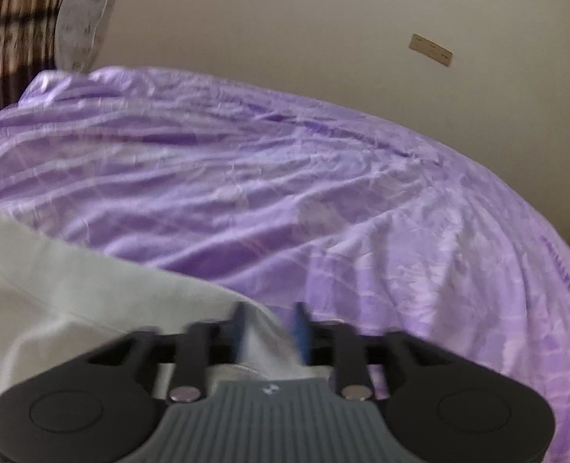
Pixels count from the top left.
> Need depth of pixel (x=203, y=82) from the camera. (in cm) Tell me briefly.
Approximately 70.6 cm.
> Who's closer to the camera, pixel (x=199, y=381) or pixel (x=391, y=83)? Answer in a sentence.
Pixel (x=199, y=381) is closer.
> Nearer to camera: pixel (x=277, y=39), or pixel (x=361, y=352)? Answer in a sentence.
Pixel (x=361, y=352) is closer.
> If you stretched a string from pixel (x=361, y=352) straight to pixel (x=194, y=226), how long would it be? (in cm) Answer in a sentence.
The distance is about 23.7 cm.
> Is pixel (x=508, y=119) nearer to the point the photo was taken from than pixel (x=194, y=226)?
No
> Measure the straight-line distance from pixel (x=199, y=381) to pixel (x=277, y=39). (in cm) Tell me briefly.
Roughly 162.2 cm in a straight line.
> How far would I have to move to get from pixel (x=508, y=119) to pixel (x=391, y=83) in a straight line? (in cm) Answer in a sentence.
It's about 79.6 cm.
